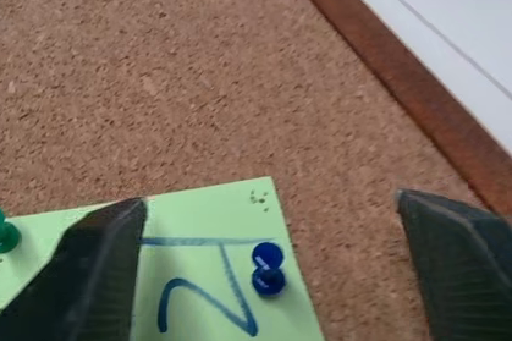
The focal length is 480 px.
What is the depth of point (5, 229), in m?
0.110
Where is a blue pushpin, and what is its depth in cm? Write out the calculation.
Location: (268, 262)
Edges: (269, 242), (269, 296)
Size in the image = 296 − 242 = 54 px
Real size ≈ 1.2 cm
Distance from the camera = focal length × real size / size in the image = 480 × 1.2 / 54 = 10.7 cm
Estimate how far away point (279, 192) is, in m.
0.126
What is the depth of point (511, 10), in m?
0.199
